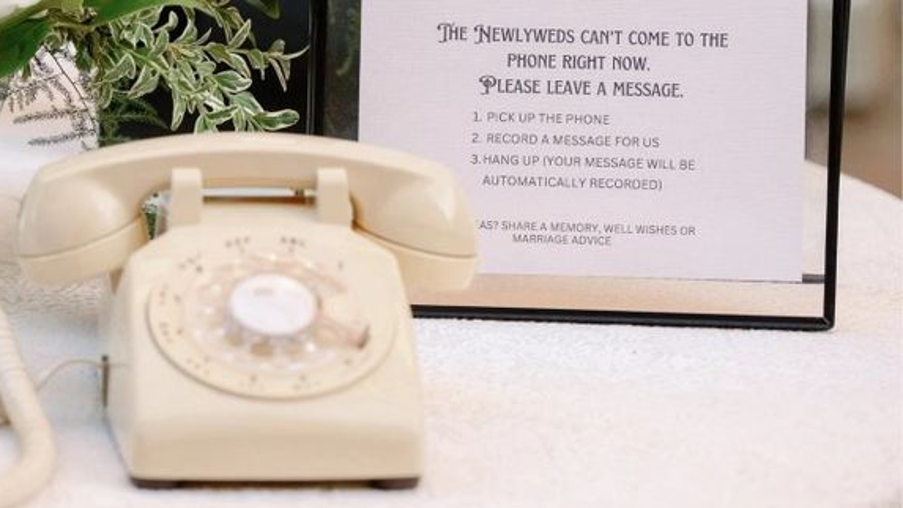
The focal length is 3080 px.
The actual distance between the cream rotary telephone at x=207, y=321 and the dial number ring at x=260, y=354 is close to 0.03 m.
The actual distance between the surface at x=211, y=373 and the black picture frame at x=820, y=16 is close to 0.40 m.
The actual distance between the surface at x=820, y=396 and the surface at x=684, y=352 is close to 0.07 m.
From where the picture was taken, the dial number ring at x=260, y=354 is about 1.29 m away.
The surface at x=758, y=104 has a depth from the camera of 1.48 m.
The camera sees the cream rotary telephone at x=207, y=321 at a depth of 1.30 m.
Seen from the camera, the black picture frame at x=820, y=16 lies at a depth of 1.51 m.
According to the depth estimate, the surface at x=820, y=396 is 1.40 m from the camera.
